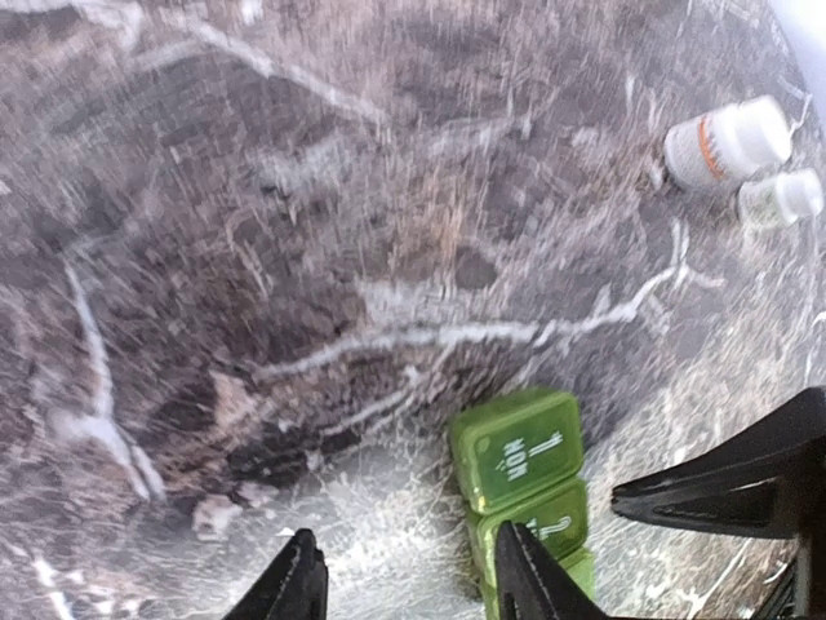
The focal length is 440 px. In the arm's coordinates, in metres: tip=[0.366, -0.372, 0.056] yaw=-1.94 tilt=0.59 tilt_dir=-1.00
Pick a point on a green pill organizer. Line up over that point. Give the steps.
Green pill organizer: at (514, 444)
Going straight down, the gripper lands at: (365, 493)
Error right in the image ~ 0.036 m
Error up in the image ~ 0.017 m
Image right, in the arm's axes = (cos(yaw), sin(yaw)) = (cos(-1.94), sin(-1.94)) = (-0.361, -0.933)
Image up, in the arm's axes = (-sin(yaw), cos(yaw)) = (0.933, -0.361)
Move = error right * image right + error up * image up = 0.036 * (-0.361, -0.933) + 0.017 * (0.933, -0.361) = (0.003, -0.040) m
New position = tip + move = (0.366, -0.372) + (0.003, -0.040) = (0.369, -0.412) m
Length of the move = sqrt(0.003**2 + (-0.040)**2) = 0.040 m
Lined up to begin with (within 0.02 m)? 0.040 >= 0.02, so no
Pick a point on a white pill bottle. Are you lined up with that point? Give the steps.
White pill bottle: at (715, 149)
Going straight down, the gripper lands at: (365, 493)
Error right in the image ~ 0.149 m
Error up in the image ~ 0.126 m
Image right, in the arm's axes = (cos(yaw), sin(yaw)) = (cos(-1.94), sin(-1.94)) = (-0.361, -0.933)
Image up, in the arm's axes = (-sin(yaw), cos(yaw)) = (0.933, -0.361)
Move = error right * image right + error up * image up = 0.149 * (-0.361, -0.933) + 0.126 * (0.933, -0.361) = (0.064, -0.185) m
New position = tip + move = (0.366, -0.372) + (0.064, -0.185) = (0.430, -0.557) m
Length of the move = sqrt(0.064**2 + (-0.185)**2) = 0.196 m
Lined up (within 0.02 m)? 0.196 >= 0.02, so no
